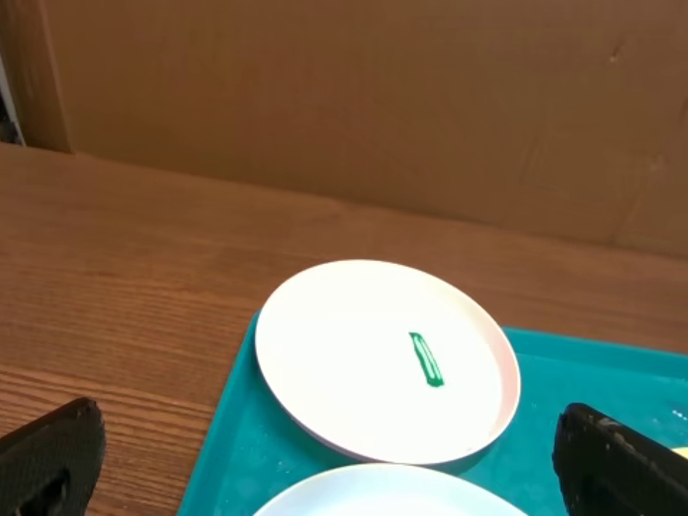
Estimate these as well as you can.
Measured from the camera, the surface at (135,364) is 319 millimeters away.
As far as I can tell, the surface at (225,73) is 579 millimeters from the camera.
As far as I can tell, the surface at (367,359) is 349 millimeters from the camera.
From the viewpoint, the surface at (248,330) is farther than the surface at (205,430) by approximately 60 millimeters.
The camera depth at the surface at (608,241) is 619 millimeters.
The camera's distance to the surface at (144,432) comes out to 274 millimeters.
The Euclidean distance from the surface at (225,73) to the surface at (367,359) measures 417 millimeters.
